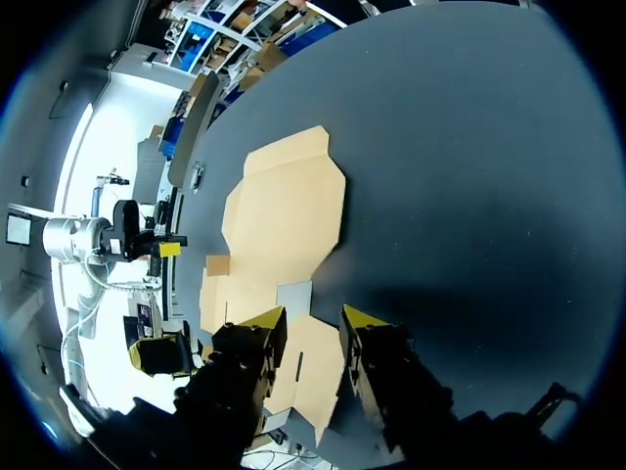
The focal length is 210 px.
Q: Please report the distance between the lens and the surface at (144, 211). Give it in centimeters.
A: around 220 cm
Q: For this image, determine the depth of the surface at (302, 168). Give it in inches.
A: around 9 in
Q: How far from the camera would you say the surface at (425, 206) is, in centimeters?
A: around 14 cm
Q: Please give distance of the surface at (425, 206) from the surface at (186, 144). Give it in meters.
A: around 2.02 m
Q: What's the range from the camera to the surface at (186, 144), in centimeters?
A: around 149 cm
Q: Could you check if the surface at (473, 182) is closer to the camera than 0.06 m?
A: no
